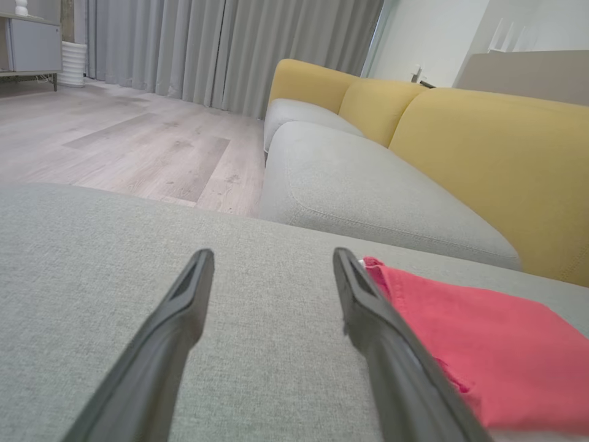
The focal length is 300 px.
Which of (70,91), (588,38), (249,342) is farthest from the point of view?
(70,91)

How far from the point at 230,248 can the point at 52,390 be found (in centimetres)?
18.4

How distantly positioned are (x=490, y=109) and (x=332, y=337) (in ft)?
3.559

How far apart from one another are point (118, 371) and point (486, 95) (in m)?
1.354

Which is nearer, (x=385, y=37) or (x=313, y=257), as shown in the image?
(x=313, y=257)

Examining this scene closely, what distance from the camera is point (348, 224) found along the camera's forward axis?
58.5cm

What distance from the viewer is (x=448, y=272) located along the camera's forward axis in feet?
1.289

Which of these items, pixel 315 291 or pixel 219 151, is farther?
pixel 219 151

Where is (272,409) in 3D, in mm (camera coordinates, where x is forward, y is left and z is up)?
(163, 12, -107)

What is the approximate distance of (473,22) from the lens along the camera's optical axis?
1.660 m

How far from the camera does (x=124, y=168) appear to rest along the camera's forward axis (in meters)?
1.303

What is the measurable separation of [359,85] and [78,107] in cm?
205.0

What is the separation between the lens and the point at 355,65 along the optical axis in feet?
11.136

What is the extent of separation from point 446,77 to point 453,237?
1546 mm

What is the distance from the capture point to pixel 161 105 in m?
2.774

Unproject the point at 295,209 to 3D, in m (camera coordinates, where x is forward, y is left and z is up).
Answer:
(0.597, -0.001, 0.022)

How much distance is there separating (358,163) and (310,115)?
3.657 feet

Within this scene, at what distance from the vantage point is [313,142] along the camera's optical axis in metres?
1.029

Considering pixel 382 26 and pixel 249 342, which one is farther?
pixel 382 26

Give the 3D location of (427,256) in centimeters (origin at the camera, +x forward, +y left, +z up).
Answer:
(43.5, -18.7, -5.1)

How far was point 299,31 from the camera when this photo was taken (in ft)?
10.490

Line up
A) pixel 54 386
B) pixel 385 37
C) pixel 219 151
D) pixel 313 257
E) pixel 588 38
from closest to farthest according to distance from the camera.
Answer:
1. pixel 54 386
2. pixel 313 257
3. pixel 588 38
4. pixel 219 151
5. pixel 385 37

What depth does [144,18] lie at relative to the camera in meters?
2.975
